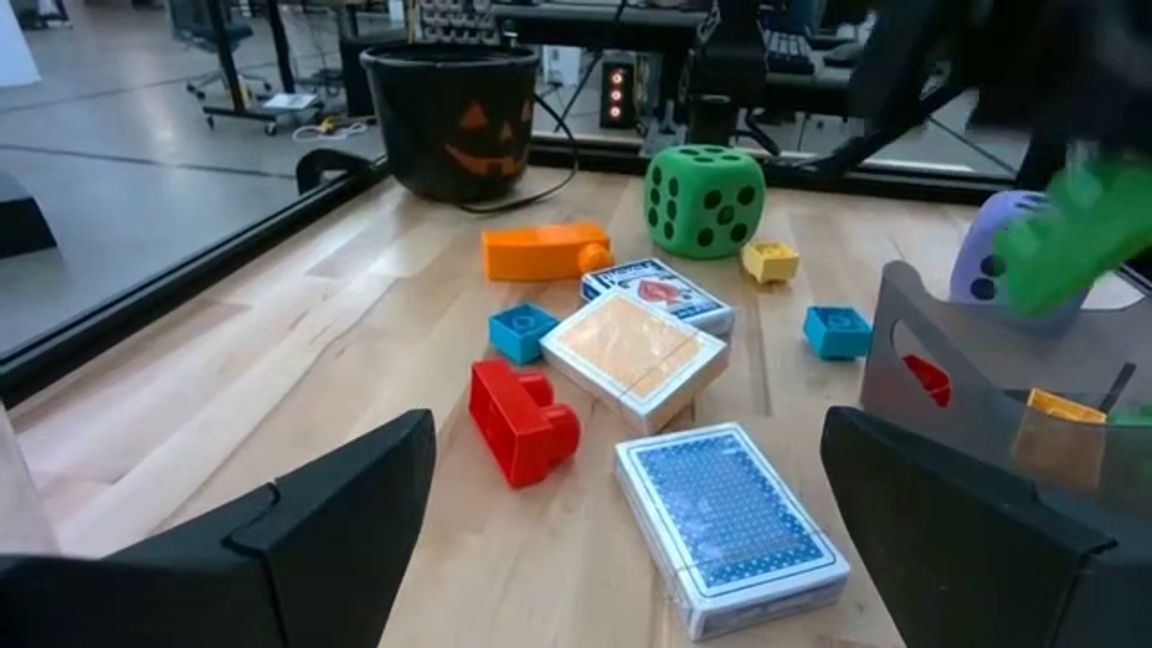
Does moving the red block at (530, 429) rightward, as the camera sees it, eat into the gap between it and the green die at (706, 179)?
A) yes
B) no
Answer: A)
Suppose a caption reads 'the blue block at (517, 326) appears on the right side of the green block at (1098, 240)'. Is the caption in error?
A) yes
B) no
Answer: A)
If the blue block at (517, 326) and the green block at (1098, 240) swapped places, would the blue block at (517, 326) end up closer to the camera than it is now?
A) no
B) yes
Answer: B)
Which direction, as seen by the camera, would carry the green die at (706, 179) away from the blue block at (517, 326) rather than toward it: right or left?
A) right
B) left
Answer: A)
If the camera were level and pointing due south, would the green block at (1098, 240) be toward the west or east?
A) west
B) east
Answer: A)
